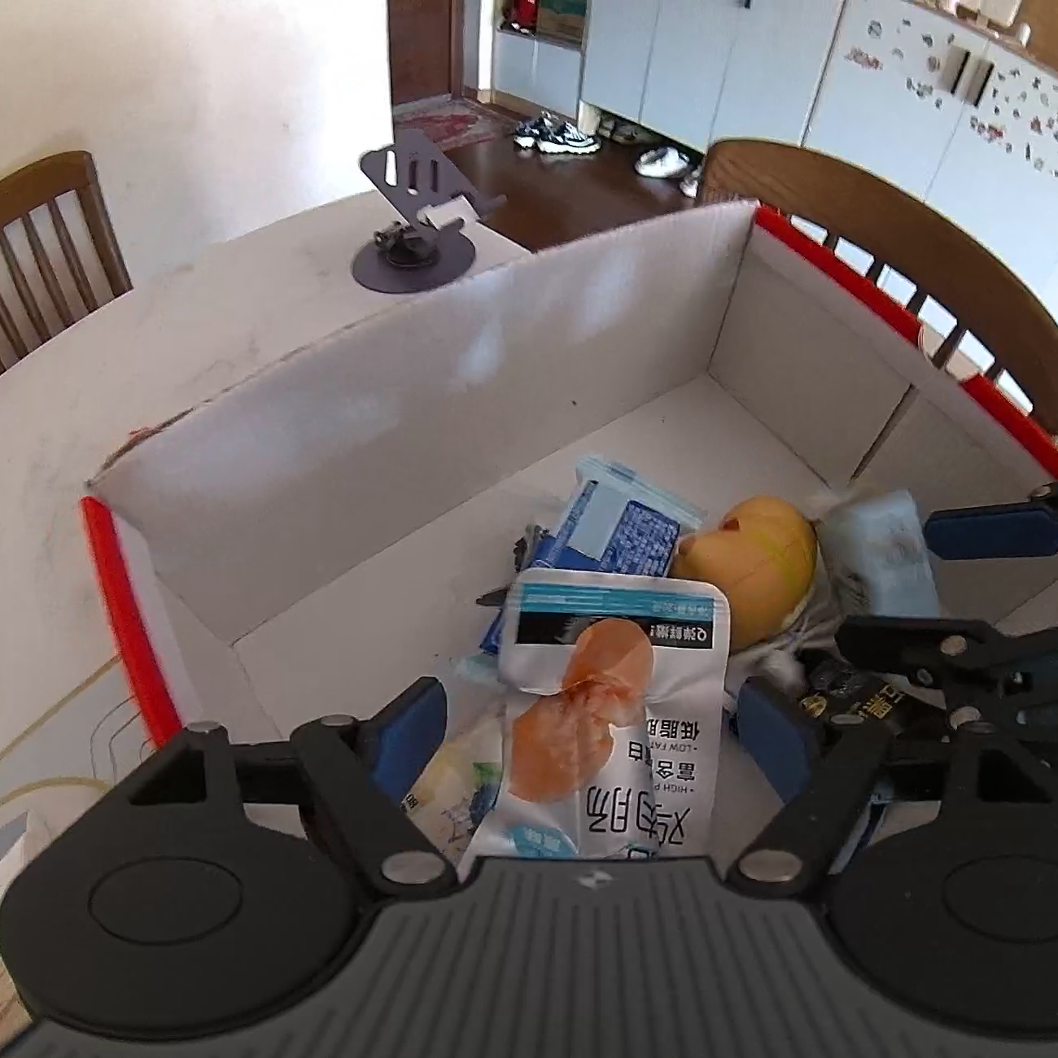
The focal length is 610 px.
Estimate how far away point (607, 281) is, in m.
0.216
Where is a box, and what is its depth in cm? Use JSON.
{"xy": [298, 545], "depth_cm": 20.5}
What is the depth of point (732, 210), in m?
0.223
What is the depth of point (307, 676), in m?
0.211
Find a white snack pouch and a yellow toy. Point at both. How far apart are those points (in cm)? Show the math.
White snack pouch: at (609, 762), depth ≈ 15.3 cm
Yellow toy: at (759, 556), depth ≈ 20.7 cm
Gap across the image ≈ 7.5 cm
Depth gap = 20.7 - 15.3 = 5.4 cm
Total distance = sqrt(gap across the image^2 + depth gap^2) = sqrt(7.5^2 + 5.4^2) = 9.2 cm
